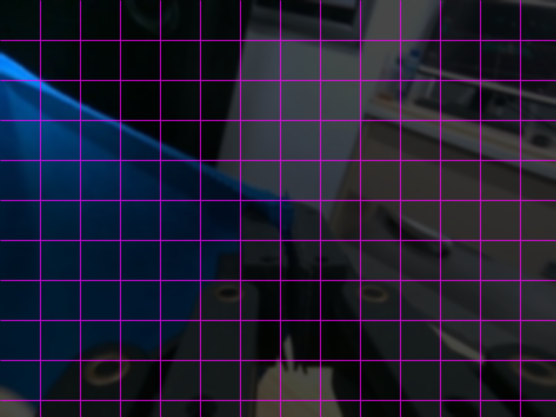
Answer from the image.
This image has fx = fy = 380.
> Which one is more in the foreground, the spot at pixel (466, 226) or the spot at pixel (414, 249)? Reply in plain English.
That's the spot at pixel (466, 226).
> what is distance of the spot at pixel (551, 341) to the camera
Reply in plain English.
It's 1.65 meters away.
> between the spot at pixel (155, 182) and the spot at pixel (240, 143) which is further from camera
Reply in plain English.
I'd go with the spot at pixel (240, 143).
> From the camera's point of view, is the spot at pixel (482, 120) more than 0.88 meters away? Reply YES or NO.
YES
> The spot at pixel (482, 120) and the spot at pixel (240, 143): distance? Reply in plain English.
Around 1.12 meters.
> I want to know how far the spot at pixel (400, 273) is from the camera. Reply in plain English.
Depth: 1.83 meters.
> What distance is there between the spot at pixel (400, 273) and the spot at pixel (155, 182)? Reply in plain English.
Approximately 1.82 meters.
